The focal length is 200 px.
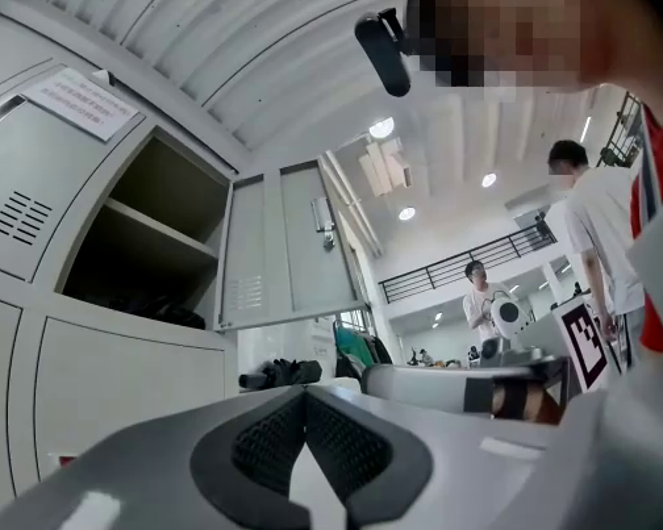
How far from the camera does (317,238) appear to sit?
0.389 metres

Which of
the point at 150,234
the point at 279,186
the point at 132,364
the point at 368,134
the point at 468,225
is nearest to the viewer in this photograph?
the point at 132,364

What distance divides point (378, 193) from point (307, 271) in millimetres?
5562

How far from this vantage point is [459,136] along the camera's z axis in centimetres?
416.4

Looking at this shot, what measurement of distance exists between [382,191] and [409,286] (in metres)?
2.917

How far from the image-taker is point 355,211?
5411mm

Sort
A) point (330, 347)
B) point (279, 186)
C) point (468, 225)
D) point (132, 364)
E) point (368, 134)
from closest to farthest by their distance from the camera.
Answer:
point (132, 364), point (279, 186), point (330, 347), point (368, 134), point (468, 225)

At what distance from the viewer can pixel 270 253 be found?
0.370m

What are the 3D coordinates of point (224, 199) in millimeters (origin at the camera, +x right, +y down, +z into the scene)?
(-312, -204, 533)

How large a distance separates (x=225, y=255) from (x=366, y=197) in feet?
17.822

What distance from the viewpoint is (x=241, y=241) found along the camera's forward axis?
40.6 centimetres

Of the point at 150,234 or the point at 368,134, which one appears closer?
the point at 150,234

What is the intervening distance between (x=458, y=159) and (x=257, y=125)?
5.553 m

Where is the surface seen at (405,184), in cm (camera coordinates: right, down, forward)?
(187.0, -202.7, 482.2)

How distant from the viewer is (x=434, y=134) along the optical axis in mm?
4154

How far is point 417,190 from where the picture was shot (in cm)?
546.1

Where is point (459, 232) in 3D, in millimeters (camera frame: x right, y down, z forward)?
(4030, -1104, 5833)

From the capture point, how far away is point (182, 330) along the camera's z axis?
9.24 inches

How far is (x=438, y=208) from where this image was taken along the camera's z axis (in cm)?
619.4

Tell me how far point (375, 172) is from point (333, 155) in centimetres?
127.3

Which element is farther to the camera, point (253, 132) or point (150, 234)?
point (253, 132)

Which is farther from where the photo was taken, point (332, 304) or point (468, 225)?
point (468, 225)

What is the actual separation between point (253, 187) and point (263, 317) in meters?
0.370
